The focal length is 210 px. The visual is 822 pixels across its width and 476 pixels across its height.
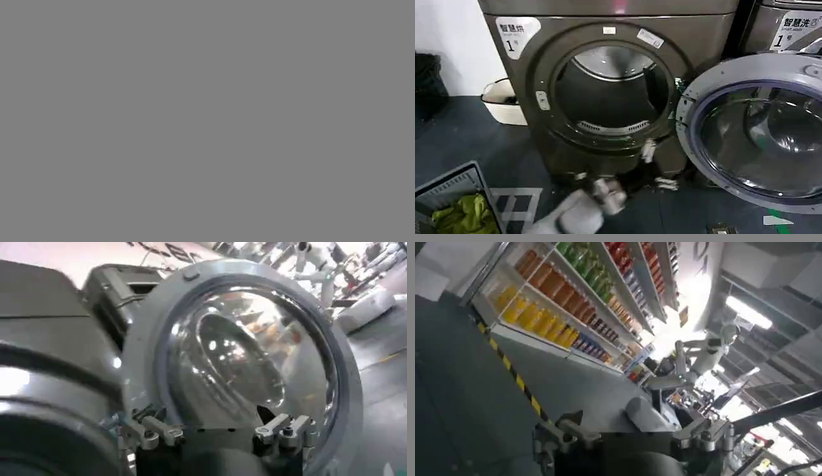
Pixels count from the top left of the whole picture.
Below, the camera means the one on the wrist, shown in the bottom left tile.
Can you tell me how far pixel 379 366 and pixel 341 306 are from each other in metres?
1.70

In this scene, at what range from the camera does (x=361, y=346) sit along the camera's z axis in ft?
6.42

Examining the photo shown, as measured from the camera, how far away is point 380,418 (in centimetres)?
90.7

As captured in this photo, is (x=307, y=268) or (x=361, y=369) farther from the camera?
(x=307, y=268)

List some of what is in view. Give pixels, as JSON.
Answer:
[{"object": "door", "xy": [255, 343]}]

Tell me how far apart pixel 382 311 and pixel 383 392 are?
1.84 meters

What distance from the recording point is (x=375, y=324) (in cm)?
226.9

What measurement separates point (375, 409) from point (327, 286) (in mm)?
2074

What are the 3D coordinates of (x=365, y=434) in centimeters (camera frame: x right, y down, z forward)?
(68.8, 31.0, 88.8)

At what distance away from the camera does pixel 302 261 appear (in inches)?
102.07

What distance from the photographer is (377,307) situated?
236.0cm

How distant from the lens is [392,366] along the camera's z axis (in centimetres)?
124.0

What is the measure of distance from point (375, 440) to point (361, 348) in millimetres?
1354

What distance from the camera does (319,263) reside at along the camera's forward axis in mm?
2640

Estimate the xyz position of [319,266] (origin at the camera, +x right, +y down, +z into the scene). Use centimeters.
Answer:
(147.5, -121.7, 266.1)

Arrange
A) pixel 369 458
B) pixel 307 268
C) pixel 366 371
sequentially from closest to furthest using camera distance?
pixel 369 458, pixel 366 371, pixel 307 268

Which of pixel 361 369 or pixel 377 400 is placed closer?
pixel 377 400

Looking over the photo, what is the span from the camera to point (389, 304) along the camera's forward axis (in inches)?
92.60
